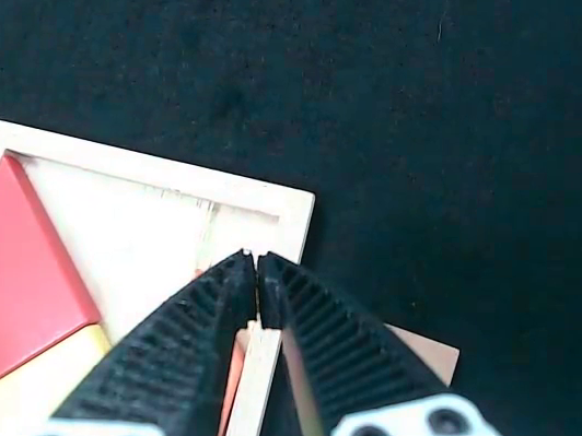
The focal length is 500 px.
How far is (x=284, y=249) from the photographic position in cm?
16.3

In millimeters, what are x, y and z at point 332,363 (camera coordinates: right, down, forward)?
(8, 27, 95)

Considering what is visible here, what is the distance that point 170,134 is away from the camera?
17.9 cm

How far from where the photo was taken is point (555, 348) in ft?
0.526

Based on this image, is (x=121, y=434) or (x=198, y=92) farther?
(x=198, y=92)

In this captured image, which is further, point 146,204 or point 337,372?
point 146,204

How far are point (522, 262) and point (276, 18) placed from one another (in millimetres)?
122

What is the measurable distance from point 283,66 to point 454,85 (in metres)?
0.061

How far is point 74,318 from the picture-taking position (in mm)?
166

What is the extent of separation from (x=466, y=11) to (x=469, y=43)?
1.2cm

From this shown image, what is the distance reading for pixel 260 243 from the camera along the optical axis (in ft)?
0.555

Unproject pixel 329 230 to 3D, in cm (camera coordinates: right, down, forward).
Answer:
(1.3, 0.4, 17.0)

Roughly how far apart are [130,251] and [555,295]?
0.142m

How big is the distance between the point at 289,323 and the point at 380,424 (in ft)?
0.107

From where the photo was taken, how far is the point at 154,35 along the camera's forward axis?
0.185 m

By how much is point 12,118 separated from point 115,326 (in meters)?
0.086

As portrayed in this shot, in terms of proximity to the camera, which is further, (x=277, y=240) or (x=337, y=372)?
(x=277, y=240)

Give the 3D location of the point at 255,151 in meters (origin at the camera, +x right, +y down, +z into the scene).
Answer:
(-0.013, -0.024, 0.176)

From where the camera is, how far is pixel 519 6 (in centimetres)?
17.5

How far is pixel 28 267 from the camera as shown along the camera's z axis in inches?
6.69

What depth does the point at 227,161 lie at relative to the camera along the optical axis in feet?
0.578
